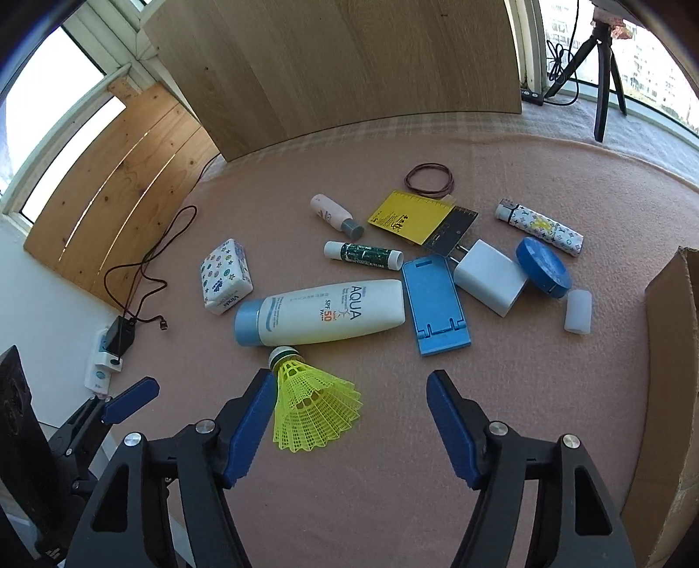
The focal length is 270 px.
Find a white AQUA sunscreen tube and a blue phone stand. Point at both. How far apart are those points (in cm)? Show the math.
White AQUA sunscreen tube: at (323, 313), depth: about 19.3 cm
Blue phone stand: at (437, 303), depth: about 18.7 cm
Difference across the image: about 8.2 cm
Depth difference = 19.3 - 18.7 = 0.6 cm
Total distance = sqrt(difference across the image^2 + depth difference^2) = sqrt(8.2^2 + 0.6^2) = 8.2 cm
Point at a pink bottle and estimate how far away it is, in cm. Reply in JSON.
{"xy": [335, 214], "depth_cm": 24.4}
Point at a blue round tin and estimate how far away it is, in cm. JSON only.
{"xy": [544, 266], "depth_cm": 13.8}
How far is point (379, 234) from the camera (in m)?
0.238
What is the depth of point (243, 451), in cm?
7.1
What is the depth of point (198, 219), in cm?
40.0
